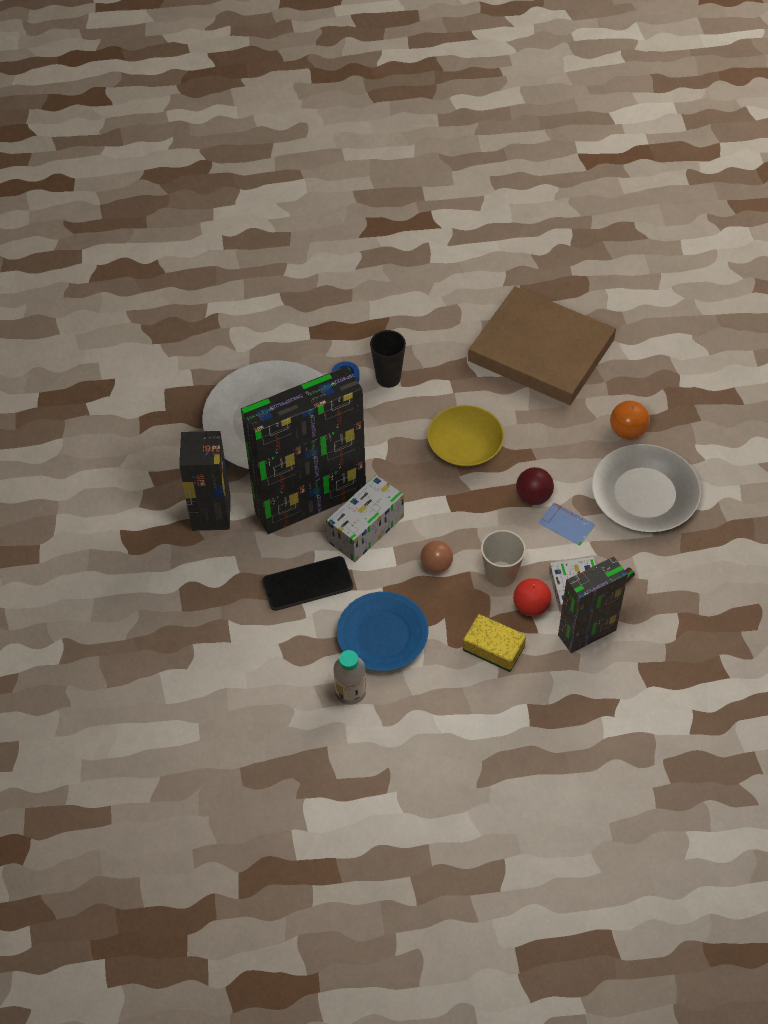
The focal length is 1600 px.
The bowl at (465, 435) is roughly 0.14m across.
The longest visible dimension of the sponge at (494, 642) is 0.09m.
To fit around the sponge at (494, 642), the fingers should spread 0.07m.
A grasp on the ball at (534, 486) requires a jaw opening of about 0.06m.
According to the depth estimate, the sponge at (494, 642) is 2.64m from the camera.
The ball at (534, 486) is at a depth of 2.79m.
